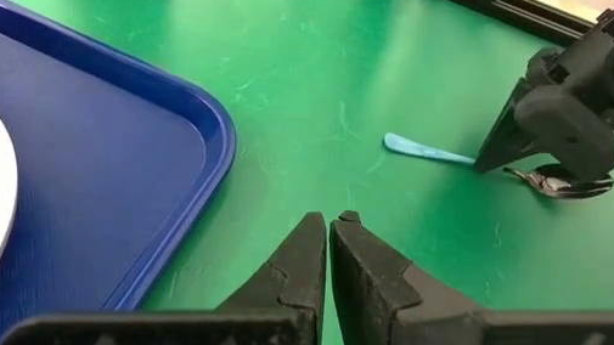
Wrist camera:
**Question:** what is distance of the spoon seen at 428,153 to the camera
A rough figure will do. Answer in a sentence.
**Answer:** From where the picture was taken, the spoon seen at 428,153 is about 357 mm away.

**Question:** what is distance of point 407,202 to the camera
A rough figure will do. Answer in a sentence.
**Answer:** From where the picture was taken, point 407,202 is about 321 mm away.

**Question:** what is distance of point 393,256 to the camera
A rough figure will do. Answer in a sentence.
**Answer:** From where the picture was taken, point 393,256 is about 78 mm away.

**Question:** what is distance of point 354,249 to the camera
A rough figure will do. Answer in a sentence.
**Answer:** From where the picture was taken, point 354,249 is about 81 mm away.

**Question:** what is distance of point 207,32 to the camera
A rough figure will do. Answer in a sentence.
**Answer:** From where the picture was taken, point 207,32 is about 390 mm away.

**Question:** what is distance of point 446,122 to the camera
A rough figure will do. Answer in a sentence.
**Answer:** From where the picture was taken, point 446,122 is about 393 mm away.

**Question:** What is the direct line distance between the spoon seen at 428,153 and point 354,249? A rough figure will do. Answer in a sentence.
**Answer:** The distance separating the spoon seen at 428,153 and point 354,249 is roughly 295 mm.

